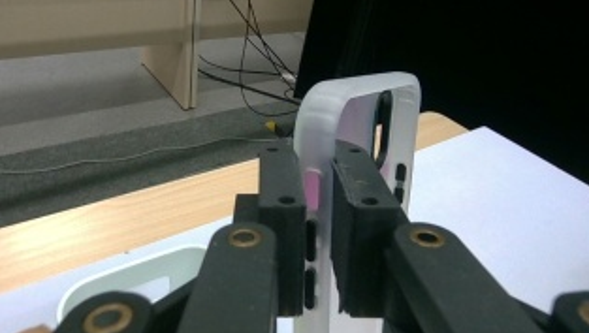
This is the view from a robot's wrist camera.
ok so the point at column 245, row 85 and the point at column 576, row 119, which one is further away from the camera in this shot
the point at column 245, row 85
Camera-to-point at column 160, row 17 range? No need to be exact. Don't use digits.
one hundred fifty-three centimetres
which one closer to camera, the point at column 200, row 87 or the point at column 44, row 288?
the point at column 44, row 288
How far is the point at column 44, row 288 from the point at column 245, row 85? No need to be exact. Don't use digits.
one hundred eighty-six centimetres
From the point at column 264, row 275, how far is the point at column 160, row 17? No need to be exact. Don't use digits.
one hundred sixty-seven centimetres
